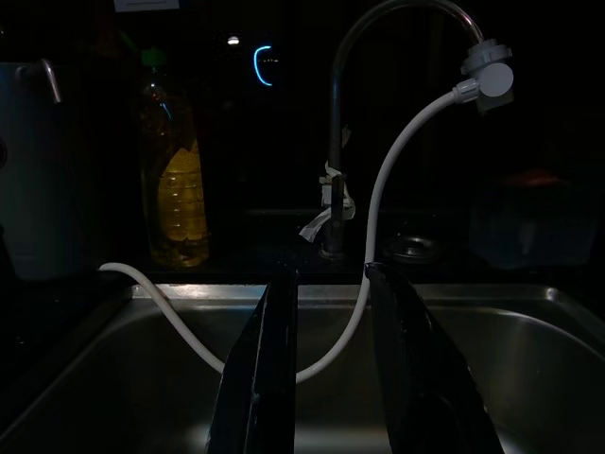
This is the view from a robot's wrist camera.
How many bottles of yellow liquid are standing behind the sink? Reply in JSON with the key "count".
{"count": 1}
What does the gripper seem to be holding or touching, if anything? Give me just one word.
Hose
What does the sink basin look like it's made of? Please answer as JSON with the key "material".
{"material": "metal"}
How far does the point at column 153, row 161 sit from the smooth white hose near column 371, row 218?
Roughly 27.5 centimeters.
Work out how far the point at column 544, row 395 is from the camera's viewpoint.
Roughly 40.7 centimeters.
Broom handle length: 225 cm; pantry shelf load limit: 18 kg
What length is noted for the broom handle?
225 cm
